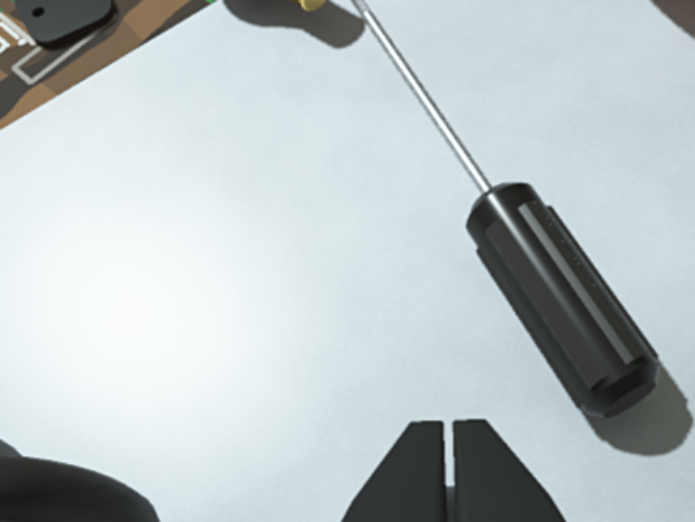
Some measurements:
The spot at (633, 357) vs the spot at (250, 447), closer to tool tip? Reply in plain English.
Answer: The spot at (633, 357) is nearest.
Quick one: is the screwdriver leftward of the tool tip?
Answer: Nope.
find the forward offset of the screwdriver from the fingertips along the gripper's axis
Reply in plain English.
Answer: Something like 10.9 cm.
